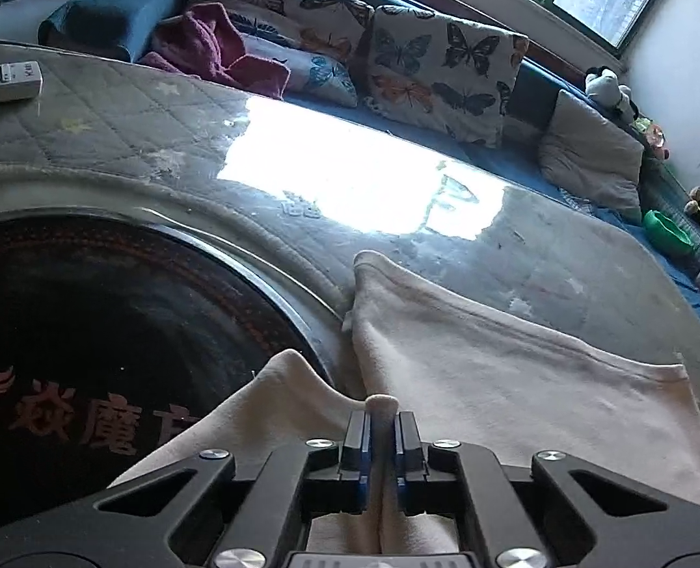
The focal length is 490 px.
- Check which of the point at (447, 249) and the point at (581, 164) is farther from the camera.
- The point at (581, 164)
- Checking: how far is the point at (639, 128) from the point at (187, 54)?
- ~2.116 meters
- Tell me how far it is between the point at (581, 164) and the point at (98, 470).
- ~2.151 meters
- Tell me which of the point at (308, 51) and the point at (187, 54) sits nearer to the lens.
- The point at (187, 54)
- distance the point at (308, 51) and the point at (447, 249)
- ~1.352 meters
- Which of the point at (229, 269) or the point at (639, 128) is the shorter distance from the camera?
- The point at (229, 269)
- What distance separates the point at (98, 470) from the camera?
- ~0.140 meters
